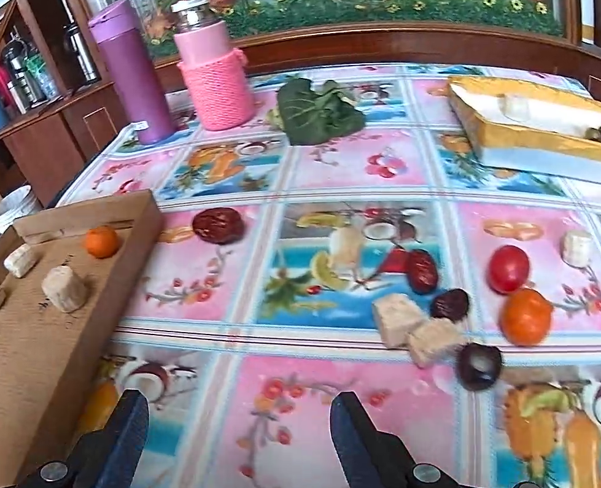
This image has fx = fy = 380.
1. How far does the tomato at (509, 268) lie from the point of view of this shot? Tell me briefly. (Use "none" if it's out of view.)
8 inches, roughly.
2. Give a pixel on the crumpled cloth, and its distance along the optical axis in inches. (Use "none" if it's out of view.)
none
